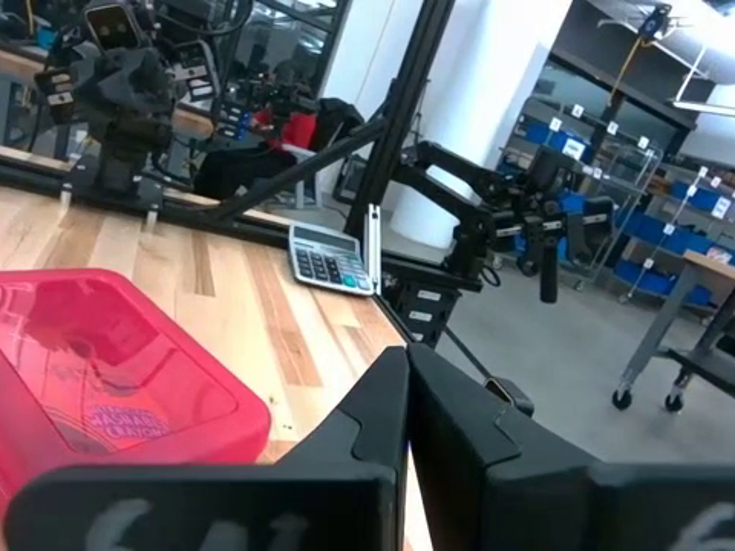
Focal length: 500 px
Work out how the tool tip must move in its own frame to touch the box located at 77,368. 181 mm to the left, then 97 mm down, then 167 mm forward
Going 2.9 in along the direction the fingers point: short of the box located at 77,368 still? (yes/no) Yes
